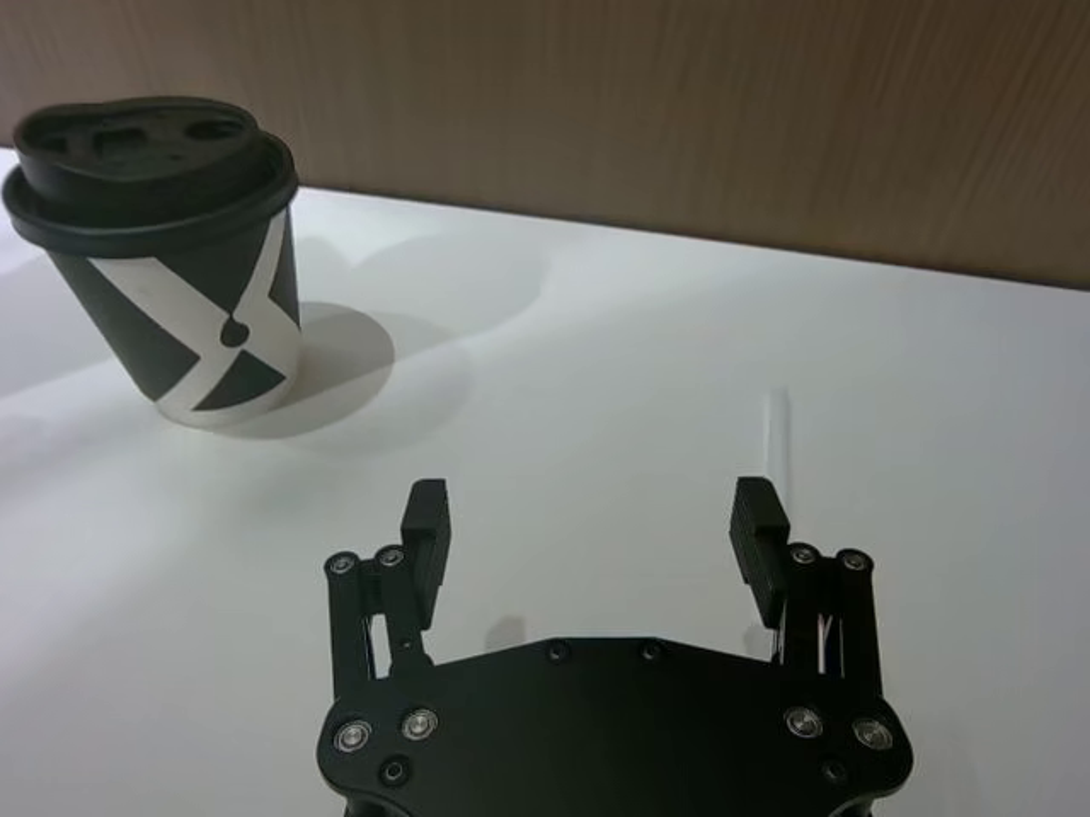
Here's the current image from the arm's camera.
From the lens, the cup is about 8 inches away.
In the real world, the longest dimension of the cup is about 4 inches.
